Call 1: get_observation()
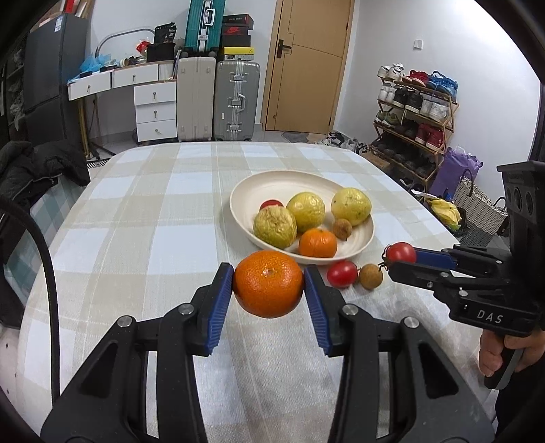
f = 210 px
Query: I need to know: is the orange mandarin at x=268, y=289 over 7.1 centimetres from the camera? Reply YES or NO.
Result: YES
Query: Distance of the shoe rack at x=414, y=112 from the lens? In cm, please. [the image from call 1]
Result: 138.9 centimetres
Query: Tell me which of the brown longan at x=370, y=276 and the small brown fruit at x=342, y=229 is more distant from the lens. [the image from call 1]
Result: The small brown fruit
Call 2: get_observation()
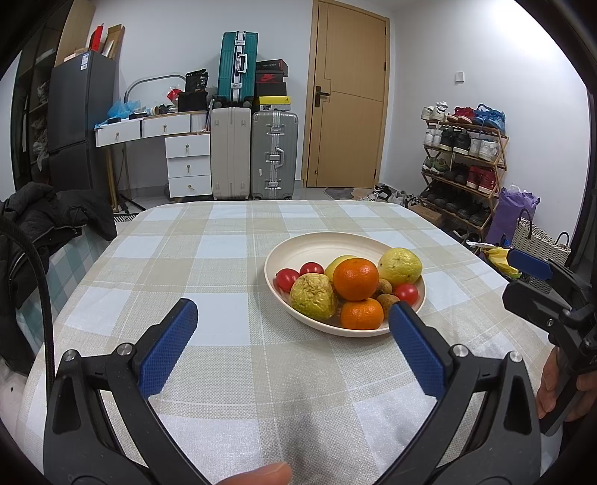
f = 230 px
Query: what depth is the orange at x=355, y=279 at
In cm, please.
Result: 18.0 centimetres
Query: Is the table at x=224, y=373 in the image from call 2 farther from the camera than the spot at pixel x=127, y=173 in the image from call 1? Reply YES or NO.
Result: NO
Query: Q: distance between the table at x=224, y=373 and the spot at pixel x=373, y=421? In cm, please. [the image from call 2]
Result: 12.1 centimetres
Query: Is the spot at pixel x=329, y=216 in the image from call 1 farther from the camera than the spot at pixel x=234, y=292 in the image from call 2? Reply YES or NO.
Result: YES
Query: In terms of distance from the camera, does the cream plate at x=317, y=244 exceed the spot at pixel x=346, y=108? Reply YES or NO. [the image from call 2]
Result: NO
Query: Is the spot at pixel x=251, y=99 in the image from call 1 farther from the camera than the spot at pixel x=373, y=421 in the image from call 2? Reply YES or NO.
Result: YES
